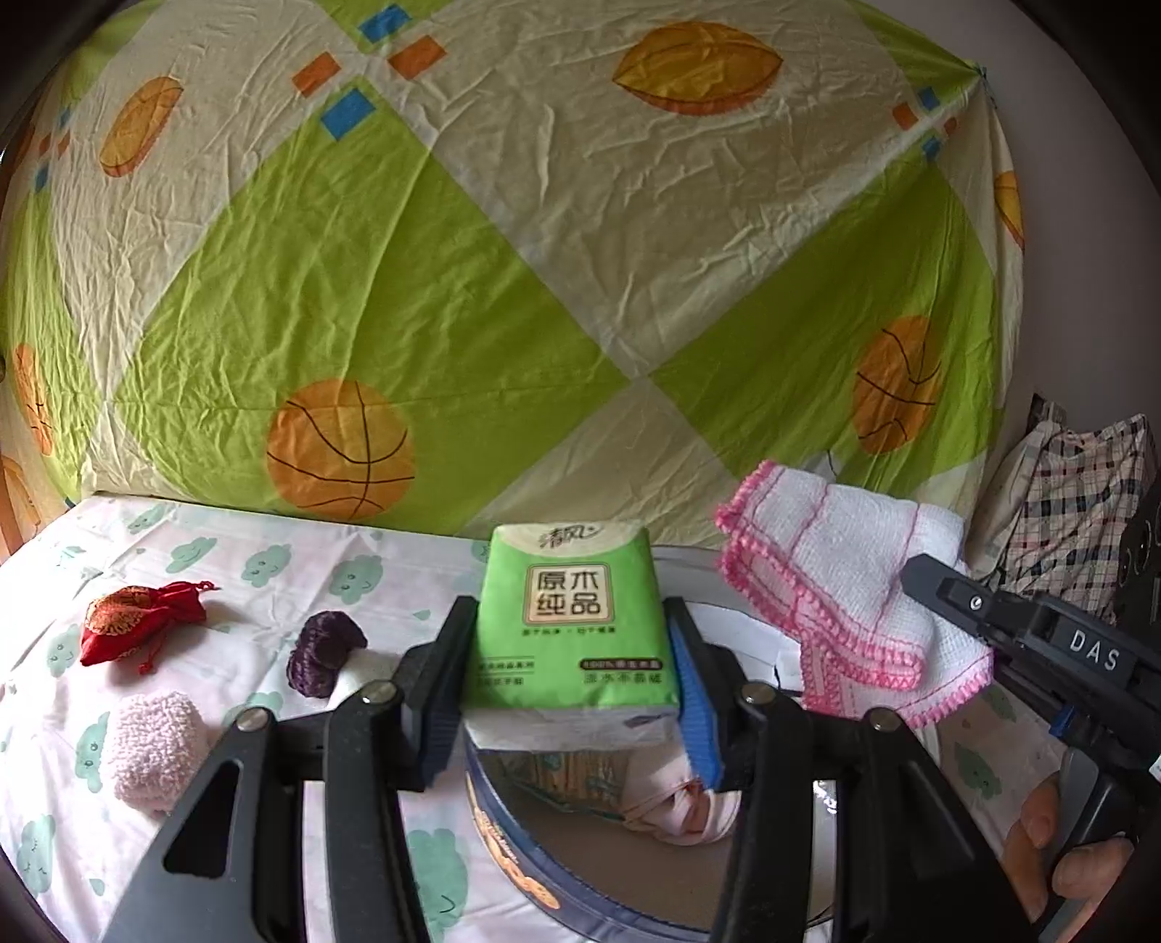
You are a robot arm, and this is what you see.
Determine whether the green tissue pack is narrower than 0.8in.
no
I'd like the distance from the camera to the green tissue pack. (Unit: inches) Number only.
3.8
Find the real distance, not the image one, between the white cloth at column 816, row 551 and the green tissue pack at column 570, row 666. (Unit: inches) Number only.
4.3
